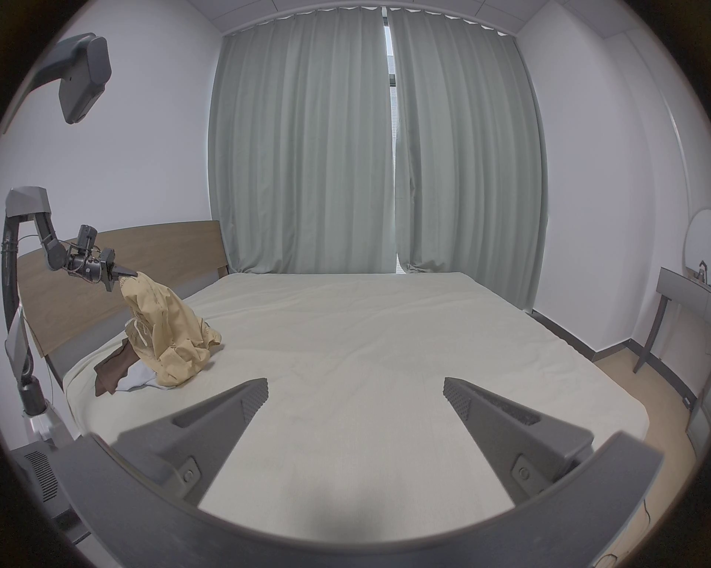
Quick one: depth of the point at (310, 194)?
Somewhere near 132.1 centimetres.
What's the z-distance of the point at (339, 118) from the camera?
112.9 centimetres from the camera.
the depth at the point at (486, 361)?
About 46.6 centimetres.
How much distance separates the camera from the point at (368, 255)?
It's 146.5 centimetres away.
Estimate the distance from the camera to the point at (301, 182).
Close to 128.3 centimetres.
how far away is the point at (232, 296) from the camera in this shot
It's roughly 100.7 centimetres from the lens.
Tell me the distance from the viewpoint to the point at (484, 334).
60.1 centimetres.
